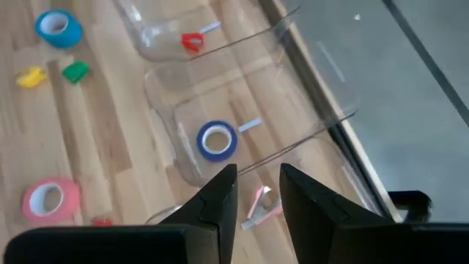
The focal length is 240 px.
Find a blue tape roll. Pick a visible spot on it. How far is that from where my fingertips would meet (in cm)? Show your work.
Where the fingertips would meet: pixel (262, 172), depth ≈ 10.9 cm
Blue tape roll: pixel (57, 26), depth ≈ 41.1 cm
Forward = object depth - fingertip depth = 41.1 - 10.9 = 30.2 cm
Right of the fingertips ≈ -33.0 cm
Down from the fingertips ≈ -20.4 cm
Straight-line distance = √(forward² + right² + down²) = √(30.2² + (-33.0)² + (-20.4)²) = 49.2 cm
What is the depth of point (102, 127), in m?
0.383
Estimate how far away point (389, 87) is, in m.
1.460
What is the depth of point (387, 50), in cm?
153.9
